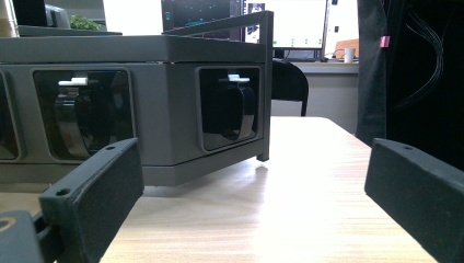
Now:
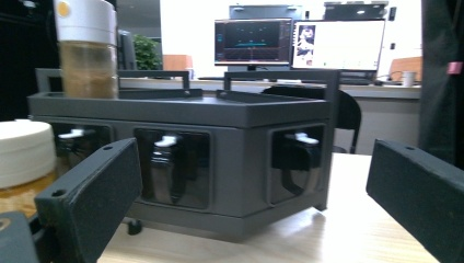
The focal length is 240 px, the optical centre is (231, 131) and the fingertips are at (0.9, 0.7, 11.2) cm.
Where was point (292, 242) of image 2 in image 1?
[233, 191]
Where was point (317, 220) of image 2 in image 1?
[260, 170]
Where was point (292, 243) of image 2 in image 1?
[233, 192]
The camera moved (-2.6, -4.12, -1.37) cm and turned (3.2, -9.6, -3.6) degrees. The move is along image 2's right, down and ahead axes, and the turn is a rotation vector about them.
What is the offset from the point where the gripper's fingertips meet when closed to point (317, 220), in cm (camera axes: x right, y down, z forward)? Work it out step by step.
Same point in image 1: (260, 170)
Lens distortion: small
With the camera's turn undone = (260, 170) rotated by (-3.2, 9.6, 3.6) degrees = (299, 189)
Disparity in y = 189 − 220 = -31 px
Pixels from centre = 189 − 131 = 58 px
Depth = (focal length × move down − pixels from centre × move ahead) / disparity = (240 × (-4.12) − 58 × (-1.37)) / (-31) = (-988.8 − (-79.46)) / (-31) = -909.34 / (-31) = 29.3 cm
Right of the camera ≈ 10.7 cm
Down from the camera ≈ 11.0 cm
From the fingertips = (right, down, depth) − fingertips = (10.7, 11.0, 29.3) − (0.9, 0.7, 11.2) = (9.8, 10.3, 18.1) cm
Would closing now pinch that exact spot? no
